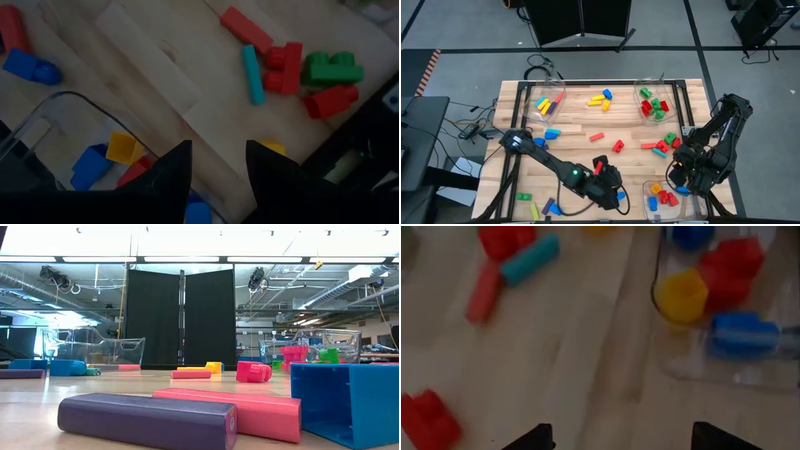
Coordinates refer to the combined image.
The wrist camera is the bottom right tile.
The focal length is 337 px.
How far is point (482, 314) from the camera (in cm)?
36.1
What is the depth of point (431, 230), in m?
0.43
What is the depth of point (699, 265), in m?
0.34
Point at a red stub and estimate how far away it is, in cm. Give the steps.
Position in the image: (426, 423)
Endpoints: (408, 436), (448, 410)
Size in pixels = √((448 − 408)² + (436 − 410)²) = 48 px
True size ≈ 4.1 cm
Depth = focal length × true size ÷ size in pixels = 337 × 4.1 ÷ 48 = 28.8 cm
